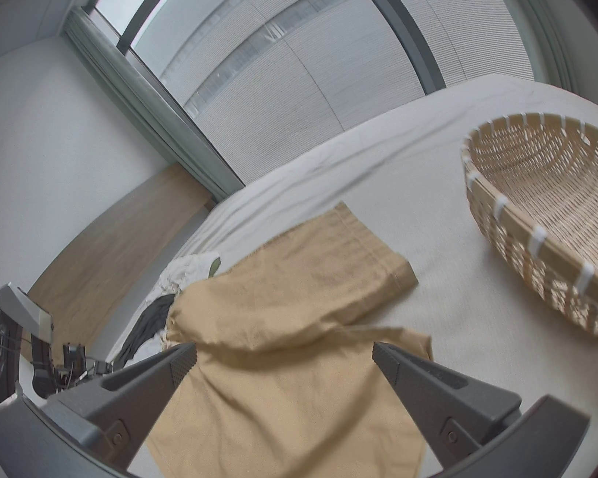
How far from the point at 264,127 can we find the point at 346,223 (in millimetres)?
1077

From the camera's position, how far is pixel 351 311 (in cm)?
17.1

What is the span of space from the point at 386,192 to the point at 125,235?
117.0cm

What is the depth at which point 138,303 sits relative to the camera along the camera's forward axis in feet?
2.451

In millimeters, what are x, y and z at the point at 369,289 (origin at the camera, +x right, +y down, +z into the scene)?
(71, 50, 182)

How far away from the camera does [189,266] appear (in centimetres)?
53.3

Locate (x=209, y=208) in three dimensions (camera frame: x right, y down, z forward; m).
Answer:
(-0.706, -0.244, 1.395)

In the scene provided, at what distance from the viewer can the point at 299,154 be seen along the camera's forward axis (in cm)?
116.8

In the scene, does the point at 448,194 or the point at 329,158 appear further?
the point at 329,158

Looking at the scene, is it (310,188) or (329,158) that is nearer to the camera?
(310,188)

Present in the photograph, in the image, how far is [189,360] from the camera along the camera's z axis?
0.241 ft

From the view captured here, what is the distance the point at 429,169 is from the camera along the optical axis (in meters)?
0.288

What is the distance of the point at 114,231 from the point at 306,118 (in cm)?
124.6

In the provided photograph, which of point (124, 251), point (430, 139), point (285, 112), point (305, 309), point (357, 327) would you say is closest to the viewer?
point (357, 327)

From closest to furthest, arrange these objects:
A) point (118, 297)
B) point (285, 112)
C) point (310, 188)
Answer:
point (310, 188) < point (118, 297) < point (285, 112)

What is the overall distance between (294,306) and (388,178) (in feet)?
0.953

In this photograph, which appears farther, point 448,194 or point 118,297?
point 118,297

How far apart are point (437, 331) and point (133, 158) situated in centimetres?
162.6

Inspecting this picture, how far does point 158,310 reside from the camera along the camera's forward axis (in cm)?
42.7

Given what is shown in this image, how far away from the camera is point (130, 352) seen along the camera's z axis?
34.5cm

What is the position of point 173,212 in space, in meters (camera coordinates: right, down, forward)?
(-0.797, -0.176, 1.058)

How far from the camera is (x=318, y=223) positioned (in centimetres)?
35.9

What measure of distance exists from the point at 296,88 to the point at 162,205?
41.98 inches
